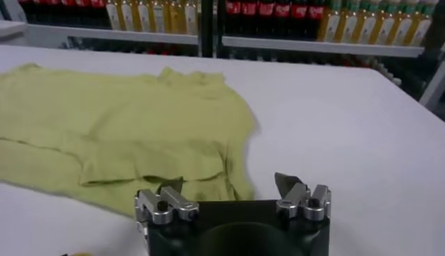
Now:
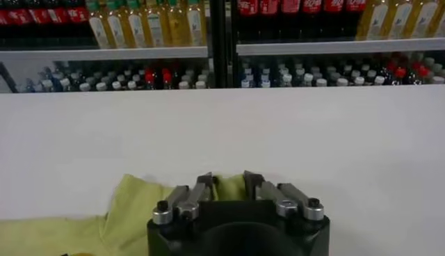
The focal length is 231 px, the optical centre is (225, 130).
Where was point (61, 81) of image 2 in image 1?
hidden
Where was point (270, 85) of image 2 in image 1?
hidden
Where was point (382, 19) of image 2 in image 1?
[335, 27]
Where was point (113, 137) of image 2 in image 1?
[127, 75]
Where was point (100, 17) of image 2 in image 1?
[115, 4]
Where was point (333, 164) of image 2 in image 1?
[244, 93]
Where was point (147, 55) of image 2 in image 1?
[150, 38]
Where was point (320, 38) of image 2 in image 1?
[288, 37]
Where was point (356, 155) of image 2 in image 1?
[259, 91]
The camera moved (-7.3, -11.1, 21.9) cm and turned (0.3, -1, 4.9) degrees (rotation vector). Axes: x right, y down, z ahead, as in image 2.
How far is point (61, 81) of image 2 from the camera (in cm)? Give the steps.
In image 1: hidden, so can't triangulate
Depth ≈ 97.7 cm
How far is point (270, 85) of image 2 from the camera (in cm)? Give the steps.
In image 1: hidden, so can't triangulate
Depth ≈ 97.3 cm
